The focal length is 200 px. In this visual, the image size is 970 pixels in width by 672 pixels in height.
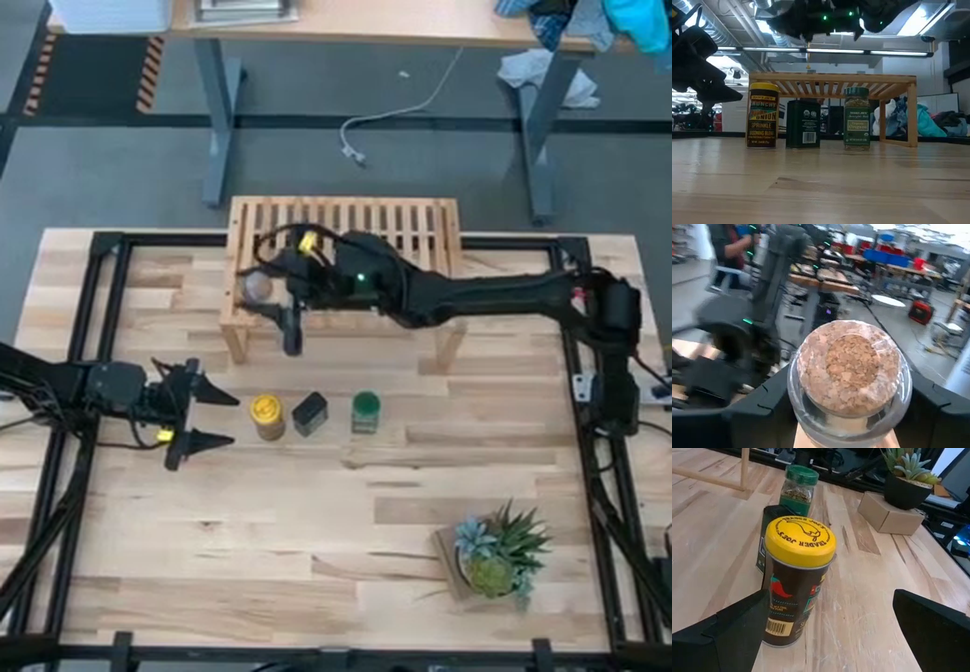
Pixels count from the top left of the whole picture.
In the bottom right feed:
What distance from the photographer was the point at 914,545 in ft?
1.44

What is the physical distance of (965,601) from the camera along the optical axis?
1.064ft

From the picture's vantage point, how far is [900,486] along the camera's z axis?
414 mm

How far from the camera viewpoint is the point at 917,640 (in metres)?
0.09

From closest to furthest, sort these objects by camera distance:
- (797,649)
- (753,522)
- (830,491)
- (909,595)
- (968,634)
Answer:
(968,634), (909,595), (797,649), (753,522), (830,491)

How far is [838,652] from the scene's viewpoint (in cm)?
19.5

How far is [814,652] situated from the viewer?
0.19 meters

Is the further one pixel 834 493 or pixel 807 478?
pixel 834 493

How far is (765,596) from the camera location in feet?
0.31

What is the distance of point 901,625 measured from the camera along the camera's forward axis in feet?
0.32

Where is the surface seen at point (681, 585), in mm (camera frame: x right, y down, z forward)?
(-148, 27, 202)

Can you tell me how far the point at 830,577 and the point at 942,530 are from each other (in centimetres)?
55.9

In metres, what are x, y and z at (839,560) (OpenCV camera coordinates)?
(0.028, 0.002, 0.320)

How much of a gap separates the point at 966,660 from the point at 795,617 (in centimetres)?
11.7

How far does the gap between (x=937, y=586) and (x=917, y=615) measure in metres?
0.29

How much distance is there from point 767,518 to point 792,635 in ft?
0.39

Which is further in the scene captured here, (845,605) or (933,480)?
(933,480)

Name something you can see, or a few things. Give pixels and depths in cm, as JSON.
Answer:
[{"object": "yellow-lidded jar", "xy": [794, 582], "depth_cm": 13.4}]
